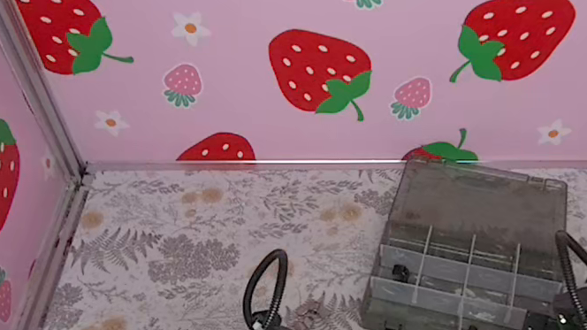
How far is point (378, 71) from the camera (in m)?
1.11
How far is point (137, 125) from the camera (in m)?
1.20
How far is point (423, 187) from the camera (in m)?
1.21
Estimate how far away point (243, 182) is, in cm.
121.5
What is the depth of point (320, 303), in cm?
103.8
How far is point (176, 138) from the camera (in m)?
1.21
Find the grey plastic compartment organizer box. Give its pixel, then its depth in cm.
(476, 236), 114.9 cm
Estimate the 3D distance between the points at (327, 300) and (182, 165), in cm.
43.5
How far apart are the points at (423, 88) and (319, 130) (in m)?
0.21
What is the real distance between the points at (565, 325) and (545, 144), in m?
0.66
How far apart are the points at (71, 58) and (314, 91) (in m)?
0.41
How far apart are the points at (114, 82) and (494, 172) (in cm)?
71.0
